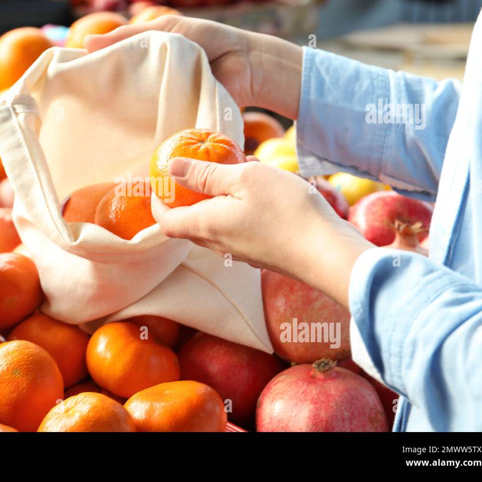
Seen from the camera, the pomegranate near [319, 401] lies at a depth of 83.5 cm.
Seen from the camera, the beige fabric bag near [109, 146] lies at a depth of 96.3 cm.
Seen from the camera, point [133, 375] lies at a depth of 85.6 cm.
